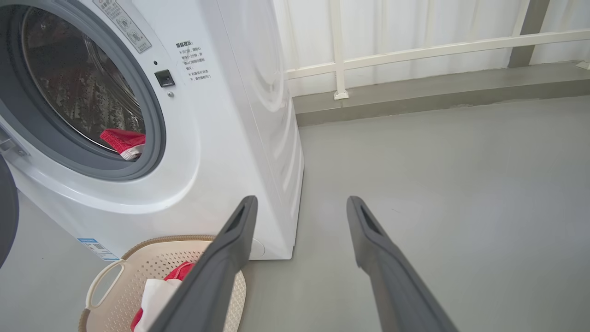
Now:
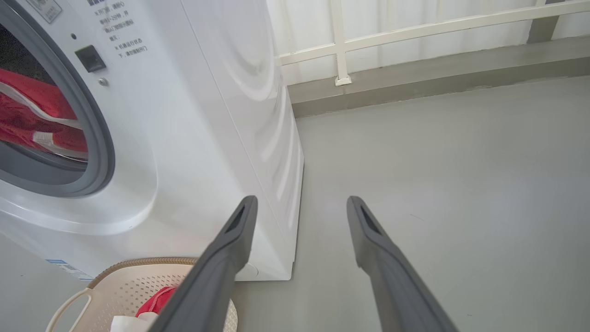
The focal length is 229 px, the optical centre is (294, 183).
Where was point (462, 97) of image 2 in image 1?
[445, 113]
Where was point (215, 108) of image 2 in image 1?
[247, 117]
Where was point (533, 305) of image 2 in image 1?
[487, 282]
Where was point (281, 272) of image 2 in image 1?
[284, 251]
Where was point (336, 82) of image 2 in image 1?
[335, 96]
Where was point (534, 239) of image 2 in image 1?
[493, 232]
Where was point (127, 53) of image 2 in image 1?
[196, 78]
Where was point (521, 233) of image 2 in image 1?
[483, 227]
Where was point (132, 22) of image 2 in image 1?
[203, 59]
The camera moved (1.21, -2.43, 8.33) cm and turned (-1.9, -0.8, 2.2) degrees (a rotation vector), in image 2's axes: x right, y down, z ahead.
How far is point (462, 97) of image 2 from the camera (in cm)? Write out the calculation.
Same point in image 1: (445, 113)
Lens distortion: small
With the camera's turn undone = (445, 113) rotated by (1.9, 0.8, -2.2) degrees = (448, 98)
Shift in x = 448 - 462 = -14 px
Pixels from centre = 448 - 294 = 154 px
Depth = (focal length * move right - pixels from centre * move ahead) / shift = (229 * 1.21 - 154 * 8.33) / (-14) = (277.09 - 1282.82) / (-14) = -1005.73 / (-14) = 71.8 cm
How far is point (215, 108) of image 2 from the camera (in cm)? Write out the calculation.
Same point in image 1: (247, 117)
Lens distortion: small
With the camera's turn undone = (247, 117) rotated by (1.9, 0.8, -2.2) degrees = (247, 111)
Shift in x = 247 - 215 = 32 px
Pixels from centre = 247 - 294 = -47 px
Depth = (focal length * move right - pixels from centre * move ahead) / shift = (229 * 1.21 - (-47) * 8.33) / 32 = (277.09 - (-391.51)) / 32 = 668.6 / 32 = 20.9 cm
